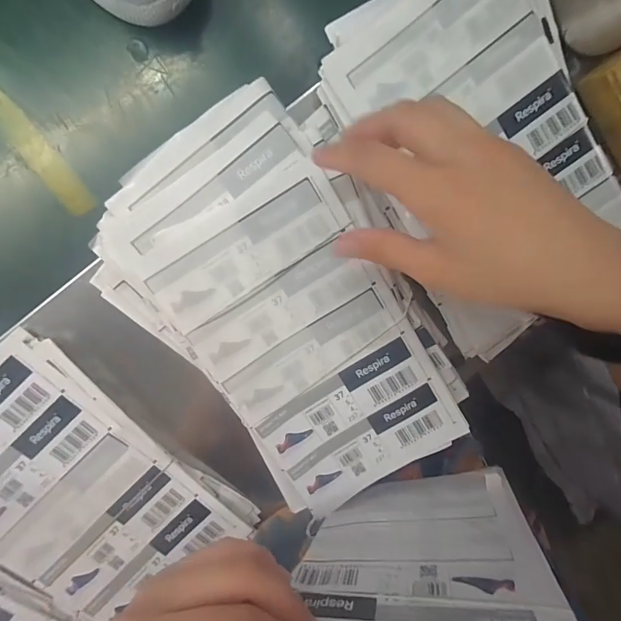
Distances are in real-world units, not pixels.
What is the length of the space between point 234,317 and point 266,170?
0.332 ft

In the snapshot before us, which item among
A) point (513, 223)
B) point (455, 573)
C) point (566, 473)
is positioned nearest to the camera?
point (513, 223)

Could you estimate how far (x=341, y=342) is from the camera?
288 millimetres

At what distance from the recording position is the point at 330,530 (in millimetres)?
285

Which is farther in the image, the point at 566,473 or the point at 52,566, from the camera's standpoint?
the point at 566,473

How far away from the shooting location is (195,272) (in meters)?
0.263

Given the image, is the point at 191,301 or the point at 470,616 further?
the point at 191,301

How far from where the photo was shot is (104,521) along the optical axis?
1.021 feet

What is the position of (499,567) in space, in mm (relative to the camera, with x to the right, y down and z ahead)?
(102, 139, 213)

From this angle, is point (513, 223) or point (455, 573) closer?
point (513, 223)

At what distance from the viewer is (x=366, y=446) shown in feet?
1.015

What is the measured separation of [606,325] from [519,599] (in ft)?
0.456

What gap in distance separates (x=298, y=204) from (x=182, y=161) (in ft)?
0.280

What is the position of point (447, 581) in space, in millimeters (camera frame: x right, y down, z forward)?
(73, 144, 210)

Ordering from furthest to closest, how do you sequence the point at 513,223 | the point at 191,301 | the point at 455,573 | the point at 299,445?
the point at 299,445 > the point at 191,301 > the point at 455,573 > the point at 513,223

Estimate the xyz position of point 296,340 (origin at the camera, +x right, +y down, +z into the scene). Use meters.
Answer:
(-0.010, 0.022, 0.285)

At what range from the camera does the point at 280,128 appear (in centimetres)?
25.4

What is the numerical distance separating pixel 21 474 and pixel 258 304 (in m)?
0.219

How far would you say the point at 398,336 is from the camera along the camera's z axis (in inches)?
11.41

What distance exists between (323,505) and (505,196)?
0.257 metres

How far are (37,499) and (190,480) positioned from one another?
11.1 centimetres

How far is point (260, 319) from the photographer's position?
0.278 metres

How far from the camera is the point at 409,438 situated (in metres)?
0.311
